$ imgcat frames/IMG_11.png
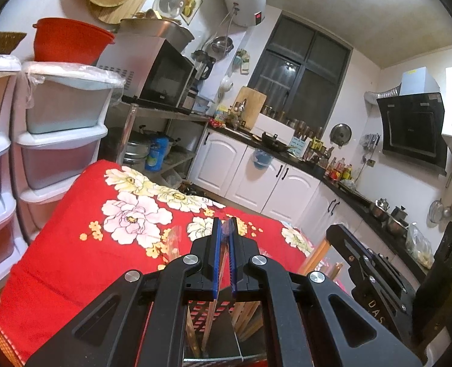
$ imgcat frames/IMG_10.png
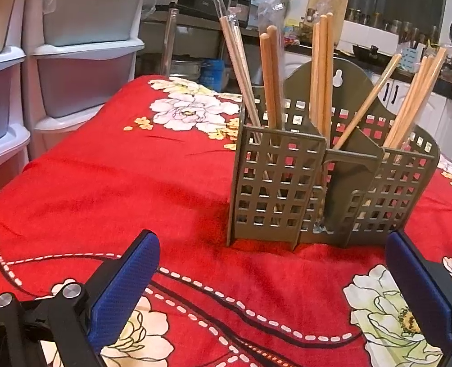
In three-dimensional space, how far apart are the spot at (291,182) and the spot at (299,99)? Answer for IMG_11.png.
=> About 1.18 m
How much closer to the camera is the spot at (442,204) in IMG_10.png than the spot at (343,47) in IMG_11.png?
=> 1.46 m
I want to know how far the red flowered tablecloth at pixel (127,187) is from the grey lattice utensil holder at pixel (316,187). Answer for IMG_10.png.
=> About 0.19 m
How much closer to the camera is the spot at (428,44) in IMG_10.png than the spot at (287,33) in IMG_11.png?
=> 0.28 m
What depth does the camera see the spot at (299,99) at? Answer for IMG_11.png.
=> About 2.11 m
